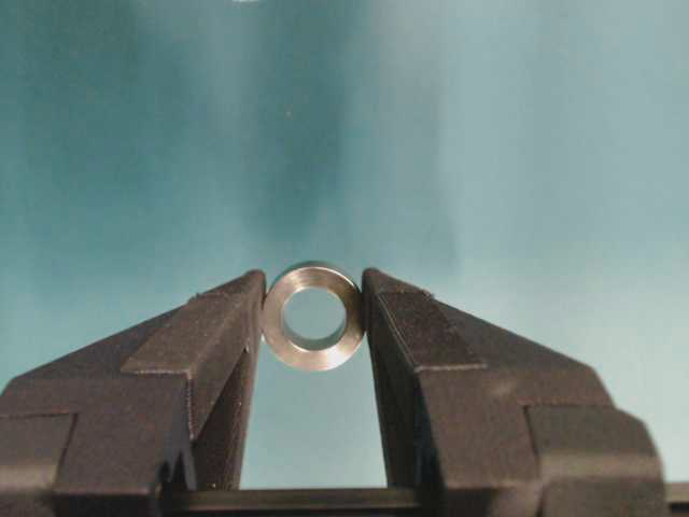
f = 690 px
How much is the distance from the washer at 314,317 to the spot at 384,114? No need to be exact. 6 centimeters
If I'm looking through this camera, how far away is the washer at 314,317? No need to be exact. 20 centimeters
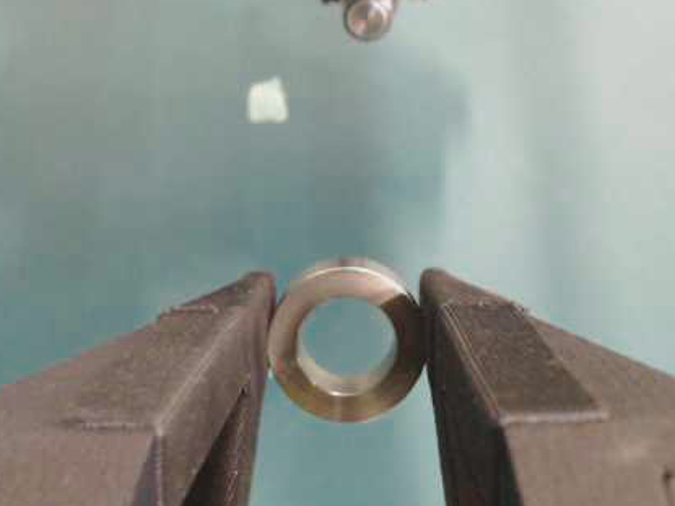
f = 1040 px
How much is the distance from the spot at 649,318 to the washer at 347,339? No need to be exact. 8 centimeters
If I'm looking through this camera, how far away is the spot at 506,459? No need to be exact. 9 centimeters
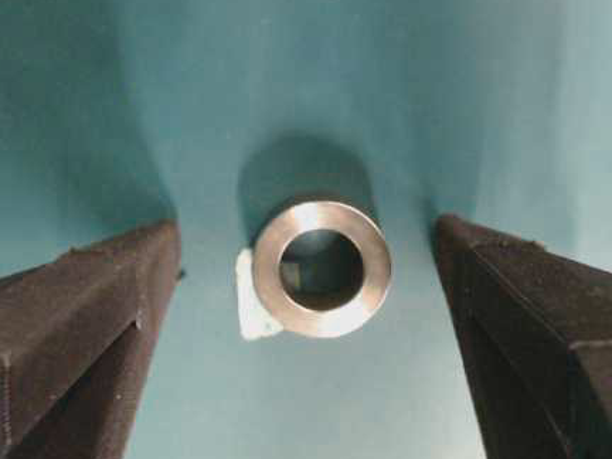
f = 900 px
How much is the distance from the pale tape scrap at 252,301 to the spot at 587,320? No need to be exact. 7 centimeters
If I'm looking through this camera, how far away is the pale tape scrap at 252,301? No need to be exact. 16 centimeters
